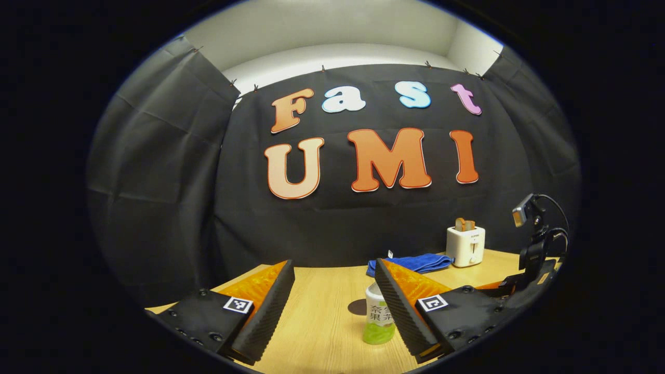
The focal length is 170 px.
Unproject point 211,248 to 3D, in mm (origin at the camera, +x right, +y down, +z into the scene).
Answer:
(-623, 346, 644)

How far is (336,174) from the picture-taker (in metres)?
0.675

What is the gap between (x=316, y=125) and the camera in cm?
73.3

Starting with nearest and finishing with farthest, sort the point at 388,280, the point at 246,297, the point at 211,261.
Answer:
1. the point at 246,297
2. the point at 388,280
3. the point at 211,261

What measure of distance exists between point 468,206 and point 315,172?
0.750 metres

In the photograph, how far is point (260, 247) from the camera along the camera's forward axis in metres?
0.680

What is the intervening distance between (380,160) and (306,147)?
0.327 m

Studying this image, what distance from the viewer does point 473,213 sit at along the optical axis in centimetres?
57.6

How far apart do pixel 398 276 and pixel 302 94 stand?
3.281ft

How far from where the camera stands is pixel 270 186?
2.336 feet

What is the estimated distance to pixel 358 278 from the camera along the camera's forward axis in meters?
0.531

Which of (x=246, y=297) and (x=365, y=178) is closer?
(x=246, y=297)

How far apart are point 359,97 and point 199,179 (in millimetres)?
956

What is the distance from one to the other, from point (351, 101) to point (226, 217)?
36.57 inches

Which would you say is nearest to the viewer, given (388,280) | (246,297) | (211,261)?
(246,297)

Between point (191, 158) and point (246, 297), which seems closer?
point (246, 297)

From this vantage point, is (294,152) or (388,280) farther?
(294,152)

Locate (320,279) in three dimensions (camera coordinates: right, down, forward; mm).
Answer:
(-42, 387, 540)

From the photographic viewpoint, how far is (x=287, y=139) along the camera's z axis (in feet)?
2.445

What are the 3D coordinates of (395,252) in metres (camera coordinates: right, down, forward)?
(0.268, 0.301, 0.618)

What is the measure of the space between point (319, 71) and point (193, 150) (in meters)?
0.925

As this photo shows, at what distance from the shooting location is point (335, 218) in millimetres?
654

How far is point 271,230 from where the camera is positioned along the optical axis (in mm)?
681
